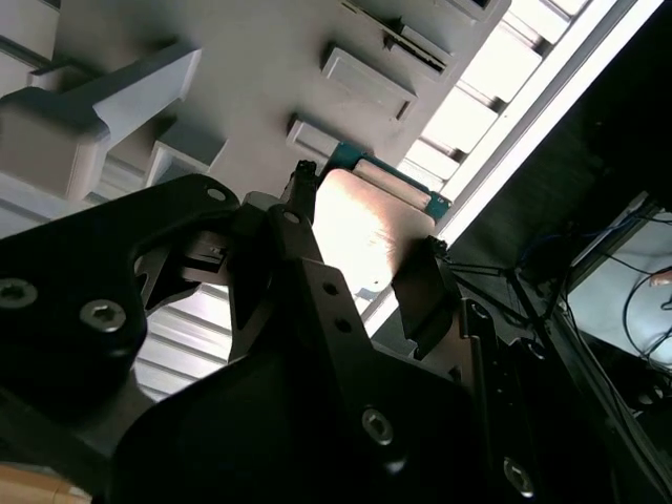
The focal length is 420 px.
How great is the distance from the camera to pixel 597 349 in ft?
4.938

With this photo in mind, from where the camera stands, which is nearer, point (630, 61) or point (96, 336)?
point (96, 336)

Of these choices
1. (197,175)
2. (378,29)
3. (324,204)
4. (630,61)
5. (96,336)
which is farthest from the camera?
(630,61)

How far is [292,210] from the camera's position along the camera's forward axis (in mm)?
112

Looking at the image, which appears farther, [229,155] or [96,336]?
[229,155]

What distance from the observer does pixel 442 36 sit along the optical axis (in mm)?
237

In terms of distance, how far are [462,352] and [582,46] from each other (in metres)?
0.239

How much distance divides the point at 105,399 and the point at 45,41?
0.903ft

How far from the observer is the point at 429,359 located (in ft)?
0.379

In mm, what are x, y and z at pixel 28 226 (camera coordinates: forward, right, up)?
(322, -239, 19)

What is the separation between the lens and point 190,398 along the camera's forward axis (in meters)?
0.062

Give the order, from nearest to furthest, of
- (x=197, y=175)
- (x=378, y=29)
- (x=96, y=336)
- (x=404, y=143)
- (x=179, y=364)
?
(x=96, y=336), (x=197, y=175), (x=378, y=29), (x=404, y=143), (x=179, y=364)

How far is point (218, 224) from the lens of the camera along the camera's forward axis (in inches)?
4.02

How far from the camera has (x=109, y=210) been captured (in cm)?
8.3

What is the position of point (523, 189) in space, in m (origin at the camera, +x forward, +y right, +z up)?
(1.220, 0.556, 0.178)

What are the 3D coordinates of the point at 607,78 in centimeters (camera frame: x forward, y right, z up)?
(104.5, 69.3, 43.6)

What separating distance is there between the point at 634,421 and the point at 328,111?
3.794 feet

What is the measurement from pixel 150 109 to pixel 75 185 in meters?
0.084

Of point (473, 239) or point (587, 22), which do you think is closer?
point (587, 22)

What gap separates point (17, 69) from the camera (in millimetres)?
257

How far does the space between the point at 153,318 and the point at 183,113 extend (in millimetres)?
198

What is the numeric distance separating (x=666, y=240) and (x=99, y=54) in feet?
4.603

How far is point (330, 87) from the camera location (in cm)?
25.4
